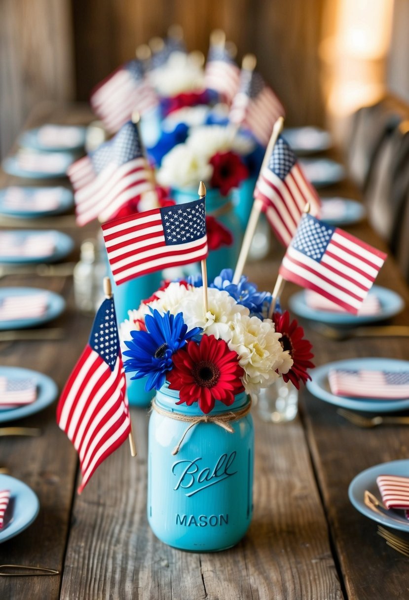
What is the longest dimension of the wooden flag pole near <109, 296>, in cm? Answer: That's around 18.1 cm.
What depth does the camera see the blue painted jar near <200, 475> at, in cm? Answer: 119.6 cm from the camera.
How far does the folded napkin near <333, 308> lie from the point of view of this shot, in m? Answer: That's 1.816 m.
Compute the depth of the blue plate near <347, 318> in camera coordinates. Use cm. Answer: About 178.7 cm.
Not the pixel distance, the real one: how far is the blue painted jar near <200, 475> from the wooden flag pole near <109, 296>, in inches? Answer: ~8.0 in
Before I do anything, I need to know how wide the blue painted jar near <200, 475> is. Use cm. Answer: Just about 10.7 cm.
